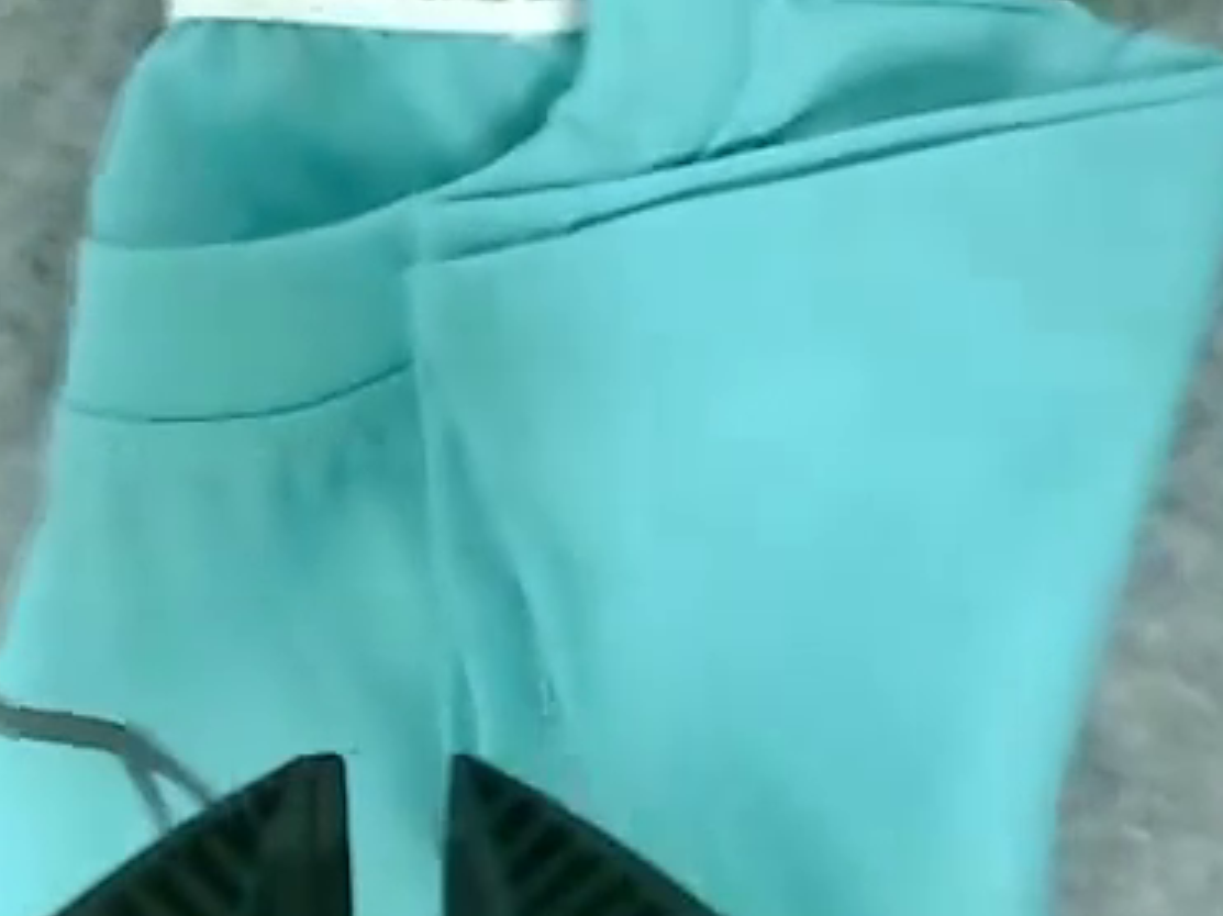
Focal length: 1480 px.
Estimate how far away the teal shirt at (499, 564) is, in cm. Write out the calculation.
Actual size ≈ 12.2 cm
Opposite edges: (51, 445), (1079, 719)
Size in the image = sqrt((1079 - 51)^2 + (719 - 445)^2) = 1064 px
Depth = focal length * actual size / size in the image = 1480 * 12.2 / 1064 = 17.0 cm
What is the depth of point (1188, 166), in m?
0.148
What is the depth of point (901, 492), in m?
0.156
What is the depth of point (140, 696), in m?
0.186
